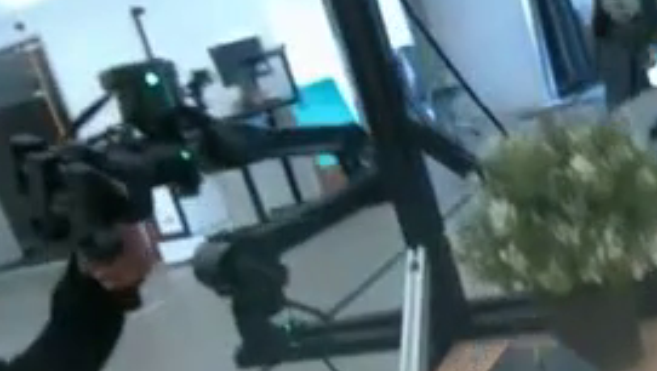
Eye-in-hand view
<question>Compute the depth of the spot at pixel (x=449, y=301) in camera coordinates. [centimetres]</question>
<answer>77.9 cm.</answer>
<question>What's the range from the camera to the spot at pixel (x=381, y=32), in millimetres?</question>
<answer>726 mm.</answer>
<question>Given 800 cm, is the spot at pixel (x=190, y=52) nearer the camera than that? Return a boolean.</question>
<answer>True</answer>
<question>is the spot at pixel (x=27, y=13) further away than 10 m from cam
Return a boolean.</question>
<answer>False</answer>
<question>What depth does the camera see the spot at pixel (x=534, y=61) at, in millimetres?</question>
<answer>4920 mm.</answer>
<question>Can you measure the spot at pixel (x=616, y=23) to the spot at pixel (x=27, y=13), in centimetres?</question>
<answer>507.7 cm.</answer>
